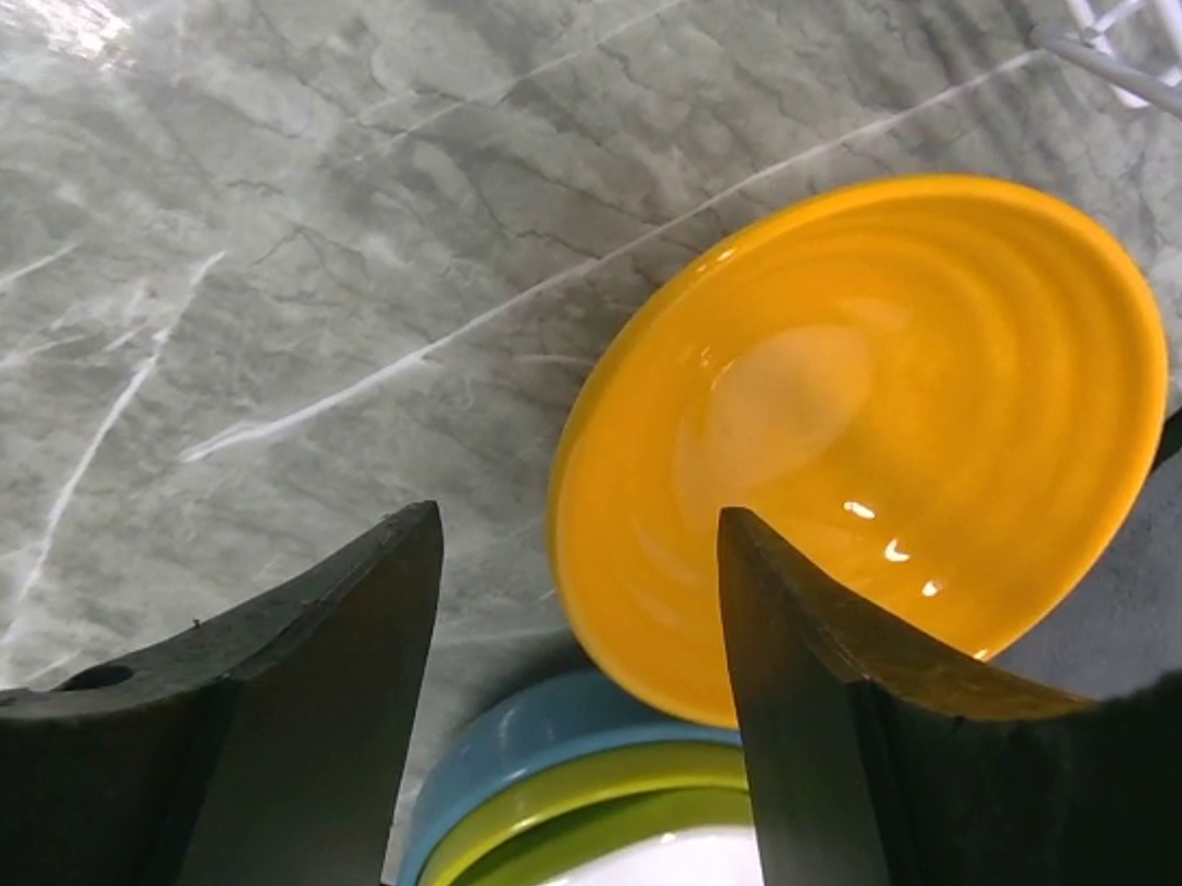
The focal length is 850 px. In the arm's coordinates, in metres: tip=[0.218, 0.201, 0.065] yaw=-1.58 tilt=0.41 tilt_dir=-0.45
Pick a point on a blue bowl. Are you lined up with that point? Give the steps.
Blue bowl: at (576, 715)
Where the gripper would land: (570, 508)
Offset right in the image ≈ 0.003 m
Offset up in the image ≈ -0.072 m
Image right, in the arm's axes = (cos(yaw), sin(yaw)) = (cos(-1.58), sin(-1.58)) = (-0.009, -1.000)
Image up, in the arm's axes = (-sin(yaw), cos(yaw)) = (1.000, -0.009)
Move = offset right × image right + offset up × image up = 0.003 × (-0.009, -1.000) + (-0.072) × (1.000, -0.009) = (-0.072, -0.002) m
Goal = tip + move = (0.218, 0.201) + (-0.072, -0.002) = (0.146, 0.199) m
Length of the move = √((-0.072)² + (-0.002)²) = 0.072 m
Lined up (within 0.02 m)? 0.072 ≥ 0.02, so no
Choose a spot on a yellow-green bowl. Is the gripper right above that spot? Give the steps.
Yellow-green bowl: at (548, 852)
Where the gripper would land: (570, 508)
Offset right in the image ≈ -0.008 m
Offset up in the image ≈ -0.081 m
Image right, in the arm's axes = (cos(yaw), sin(yaw)) = (cos(-1.58), sin(-1.58)) = (-0.009, -1.000)
Image up, in the arm's axes = (-sin(yaw), cos(yaw)) = (1.000, -0.009)
Move = offset right × image right + offset up × image up = -0.008 × (-0.009, -1.000) + (-0.081) × (1.000, -0.009) = (-0.081, 0.009) m
Goal = tip + move = (0.218, 0.201) + (-0.081, 0.009) = (0.137, 0.210) m
Length of the move = √((-0.081)² + 0.009²) = 0.081 m
Lined up (within 0.02 m)? 0.081 ≥ 0.02, so no
